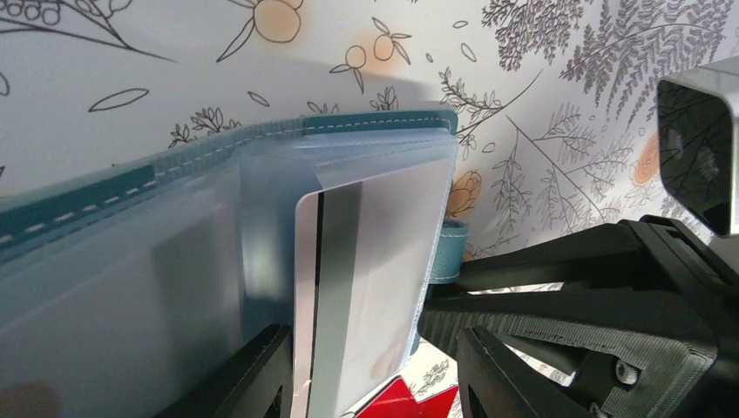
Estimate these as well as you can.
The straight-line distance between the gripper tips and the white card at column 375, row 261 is 2.1 cm.
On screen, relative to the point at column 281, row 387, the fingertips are higher.
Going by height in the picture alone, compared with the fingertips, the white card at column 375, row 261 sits higher.
